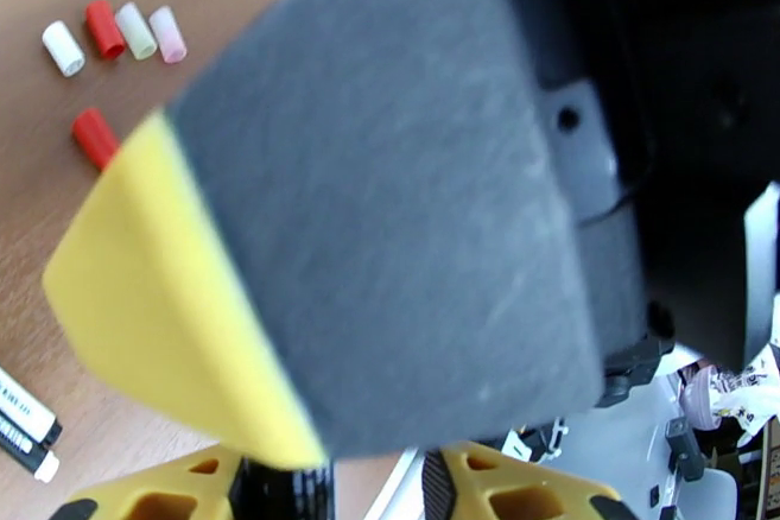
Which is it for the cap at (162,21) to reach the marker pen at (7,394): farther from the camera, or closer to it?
closer
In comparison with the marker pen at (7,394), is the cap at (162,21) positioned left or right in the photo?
right
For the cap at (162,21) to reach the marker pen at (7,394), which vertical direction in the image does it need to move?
down
